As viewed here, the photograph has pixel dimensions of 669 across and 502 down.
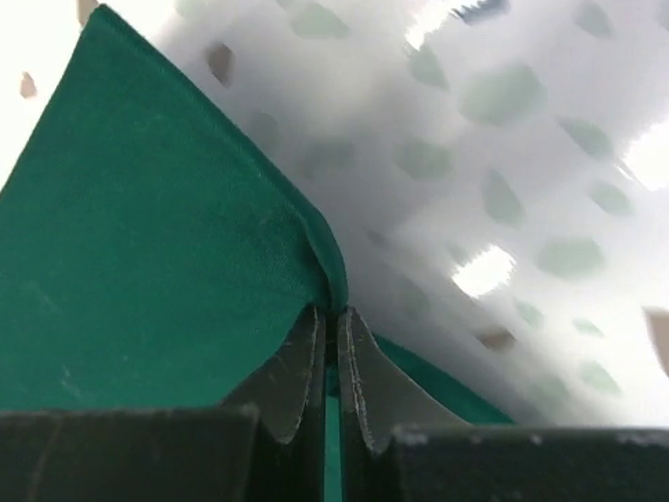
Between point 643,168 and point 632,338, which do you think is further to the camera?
point 632,338

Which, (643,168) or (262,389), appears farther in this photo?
(643,168)

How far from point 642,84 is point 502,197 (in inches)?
1.69

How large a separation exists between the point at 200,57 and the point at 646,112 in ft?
0.39

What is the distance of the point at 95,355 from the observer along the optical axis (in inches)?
8.63

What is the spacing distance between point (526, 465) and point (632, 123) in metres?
0.13

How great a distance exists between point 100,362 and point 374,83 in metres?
0.16

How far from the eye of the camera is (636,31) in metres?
0.12

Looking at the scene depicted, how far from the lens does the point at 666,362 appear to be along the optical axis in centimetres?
15.9

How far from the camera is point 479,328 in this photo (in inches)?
6.81

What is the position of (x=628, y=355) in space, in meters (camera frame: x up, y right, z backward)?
(-0.031, 0.089, -0.162)

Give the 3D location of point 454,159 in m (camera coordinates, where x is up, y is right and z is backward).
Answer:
(0.025, 0.033, -0.150)

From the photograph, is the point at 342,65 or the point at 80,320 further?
the point at 80,320

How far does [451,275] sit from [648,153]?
0.06 m

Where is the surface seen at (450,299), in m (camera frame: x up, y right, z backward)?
(-0.015, 0.037, -0.171)

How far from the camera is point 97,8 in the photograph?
5.97 inches

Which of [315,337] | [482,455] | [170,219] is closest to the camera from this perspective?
[482,455]

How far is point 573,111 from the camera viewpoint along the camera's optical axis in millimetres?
135

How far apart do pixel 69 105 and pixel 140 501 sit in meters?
0.17

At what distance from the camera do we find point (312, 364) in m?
0.10

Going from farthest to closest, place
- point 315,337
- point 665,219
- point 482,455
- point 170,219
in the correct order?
point 170,219
point 665,219
point 315,337
point 482,455

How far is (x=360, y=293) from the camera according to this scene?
0.18 m

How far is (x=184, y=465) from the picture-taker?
0.105 feet
